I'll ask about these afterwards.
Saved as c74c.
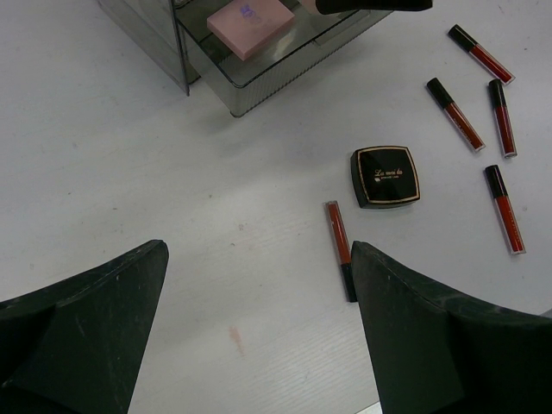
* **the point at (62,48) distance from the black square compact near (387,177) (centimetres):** 38.8
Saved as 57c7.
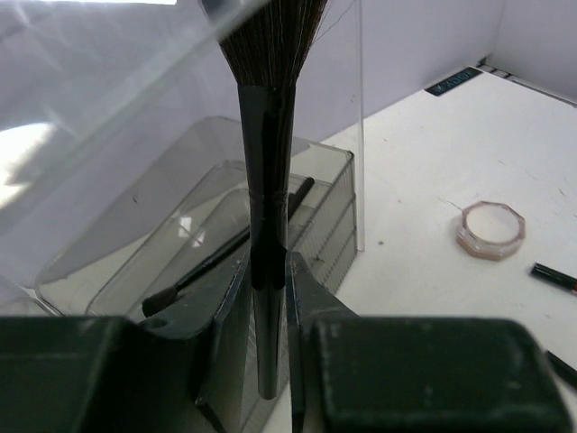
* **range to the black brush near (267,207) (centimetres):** 11.8
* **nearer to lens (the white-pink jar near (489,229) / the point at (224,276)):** point at (224,276)
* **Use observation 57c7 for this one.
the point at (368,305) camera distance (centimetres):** 38.9
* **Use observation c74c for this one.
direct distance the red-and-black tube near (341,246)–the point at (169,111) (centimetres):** 23.5
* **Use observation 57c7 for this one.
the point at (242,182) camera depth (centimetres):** 43.0
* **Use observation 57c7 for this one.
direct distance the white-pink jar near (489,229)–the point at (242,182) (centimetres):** 28.5
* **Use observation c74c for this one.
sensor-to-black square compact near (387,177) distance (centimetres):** 36.0
